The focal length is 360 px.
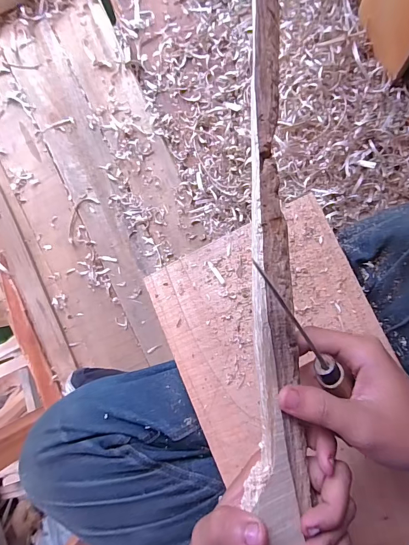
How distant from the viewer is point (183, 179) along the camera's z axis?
55.5 centimetres

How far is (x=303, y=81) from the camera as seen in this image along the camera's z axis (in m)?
0.500

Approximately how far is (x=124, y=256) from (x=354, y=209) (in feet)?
1.197

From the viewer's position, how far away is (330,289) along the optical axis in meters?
0.328

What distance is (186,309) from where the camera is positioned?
384 mm

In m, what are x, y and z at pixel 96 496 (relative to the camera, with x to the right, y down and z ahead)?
(-0.099, 0.212, 0.356)

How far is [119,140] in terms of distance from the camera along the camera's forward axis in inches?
22.79

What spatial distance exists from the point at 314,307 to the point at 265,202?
0.503 ft

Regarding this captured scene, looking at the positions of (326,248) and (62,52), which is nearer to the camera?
(326,248)

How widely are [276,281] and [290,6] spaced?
1.607ft

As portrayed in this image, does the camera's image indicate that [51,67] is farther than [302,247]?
Yes

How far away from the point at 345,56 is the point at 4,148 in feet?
1.806

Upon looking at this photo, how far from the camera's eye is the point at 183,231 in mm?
565

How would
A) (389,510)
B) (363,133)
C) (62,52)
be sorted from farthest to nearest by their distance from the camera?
(62,52)
(363,133)
(389,510)

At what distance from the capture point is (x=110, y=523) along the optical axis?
359 millimetres

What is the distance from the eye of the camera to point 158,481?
35.5 centimetres

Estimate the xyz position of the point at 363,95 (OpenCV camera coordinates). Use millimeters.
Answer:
(227, -253, 480)

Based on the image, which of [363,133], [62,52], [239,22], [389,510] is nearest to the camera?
[389,510]

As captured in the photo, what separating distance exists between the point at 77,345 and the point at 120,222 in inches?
8.46

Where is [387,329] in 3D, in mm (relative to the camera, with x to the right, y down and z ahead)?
(178, 55, 325)

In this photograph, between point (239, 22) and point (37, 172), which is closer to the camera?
point (239, 22)

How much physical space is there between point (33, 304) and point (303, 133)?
1.645 feet

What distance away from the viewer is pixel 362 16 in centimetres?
46.8
